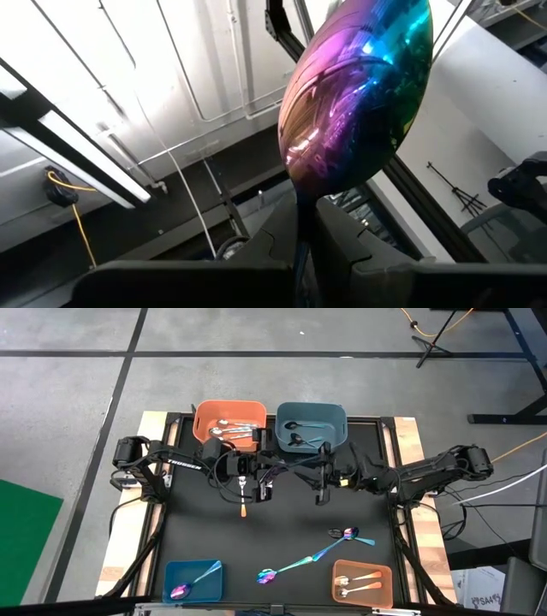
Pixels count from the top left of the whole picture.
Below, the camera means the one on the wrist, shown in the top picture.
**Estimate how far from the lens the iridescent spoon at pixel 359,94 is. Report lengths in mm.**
Looks like 78 millimetres.

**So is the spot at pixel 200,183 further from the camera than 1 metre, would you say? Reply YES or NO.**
YES.

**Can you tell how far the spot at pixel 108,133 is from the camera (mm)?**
The depth is 2137 millimetres.

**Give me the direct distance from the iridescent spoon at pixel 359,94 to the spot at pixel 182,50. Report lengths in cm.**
Just about 208.7 centimetres.

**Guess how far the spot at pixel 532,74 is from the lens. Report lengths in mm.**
2404 millimetres or so.

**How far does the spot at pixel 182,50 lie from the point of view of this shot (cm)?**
I'd estimate 191.6 centimetres.

